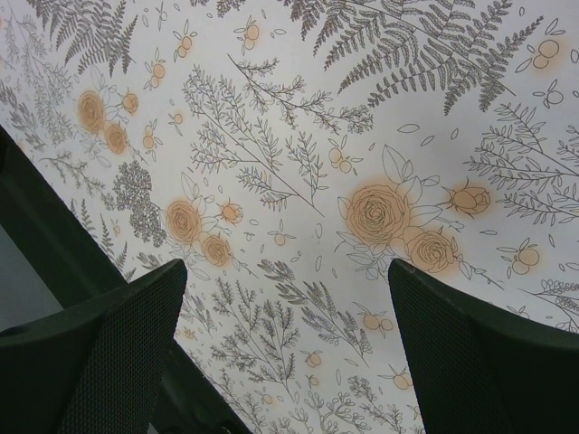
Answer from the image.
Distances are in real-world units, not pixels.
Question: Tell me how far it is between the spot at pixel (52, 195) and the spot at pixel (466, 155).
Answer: 16.5 inches

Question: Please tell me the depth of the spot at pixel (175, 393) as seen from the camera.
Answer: 14.6 inches

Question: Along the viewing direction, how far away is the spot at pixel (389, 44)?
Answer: 8.3 inches

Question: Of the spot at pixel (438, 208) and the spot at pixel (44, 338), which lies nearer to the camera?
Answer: The spot at pixel (44, 338)

